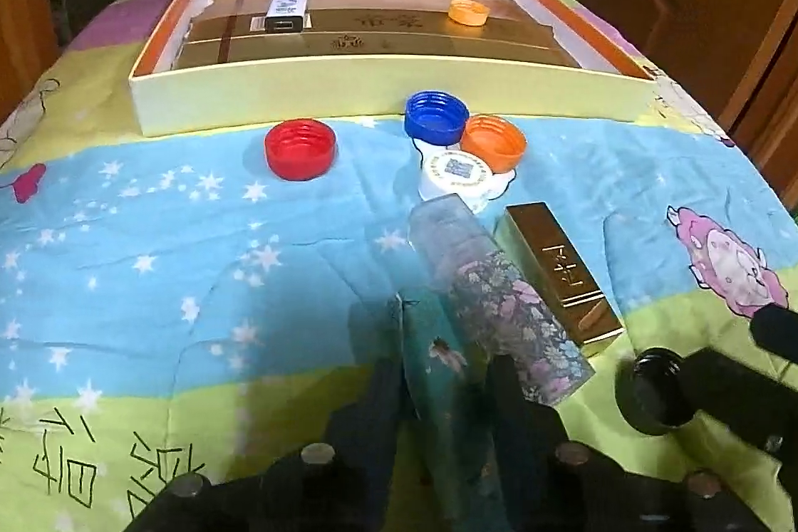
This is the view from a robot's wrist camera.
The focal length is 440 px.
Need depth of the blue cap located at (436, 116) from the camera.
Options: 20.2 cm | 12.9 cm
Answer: 20.2 cm
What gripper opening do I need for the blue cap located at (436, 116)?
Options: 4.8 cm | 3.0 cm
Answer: 3.0 cm
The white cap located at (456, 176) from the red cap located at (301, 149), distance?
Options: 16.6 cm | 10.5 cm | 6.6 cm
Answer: 6.6 cm
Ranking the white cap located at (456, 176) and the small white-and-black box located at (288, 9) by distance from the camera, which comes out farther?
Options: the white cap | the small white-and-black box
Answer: the small white-and-black box
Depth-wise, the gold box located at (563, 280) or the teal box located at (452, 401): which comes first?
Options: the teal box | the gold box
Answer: the teal box
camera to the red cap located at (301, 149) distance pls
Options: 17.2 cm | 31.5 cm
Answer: 17.2 cm
